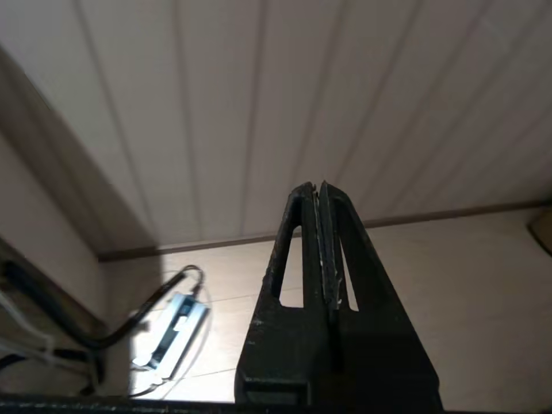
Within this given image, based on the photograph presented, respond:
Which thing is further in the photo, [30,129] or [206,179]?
[206,179]

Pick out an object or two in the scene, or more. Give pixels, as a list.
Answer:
- adapter (169, 328)

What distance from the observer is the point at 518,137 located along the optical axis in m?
0.794

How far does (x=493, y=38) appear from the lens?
22.03 inches

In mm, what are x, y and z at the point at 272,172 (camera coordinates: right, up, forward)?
(-7, 73, 769)

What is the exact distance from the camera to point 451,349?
102.3 cm

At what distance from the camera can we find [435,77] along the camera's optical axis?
0.609m

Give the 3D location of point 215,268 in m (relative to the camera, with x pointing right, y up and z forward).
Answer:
(-0.174, -0.177, 1.062)

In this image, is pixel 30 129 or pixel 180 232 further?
pixel 180 232

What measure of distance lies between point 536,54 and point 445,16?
21.5 centimetres

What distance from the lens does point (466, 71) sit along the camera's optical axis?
0.609m

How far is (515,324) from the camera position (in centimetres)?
106.4

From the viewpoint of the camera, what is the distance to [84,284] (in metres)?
0.815

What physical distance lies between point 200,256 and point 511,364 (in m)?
0.922

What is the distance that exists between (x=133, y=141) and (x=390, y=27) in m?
0.450

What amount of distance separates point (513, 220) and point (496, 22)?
3.321 ft

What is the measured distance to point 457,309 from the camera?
42.86 inches
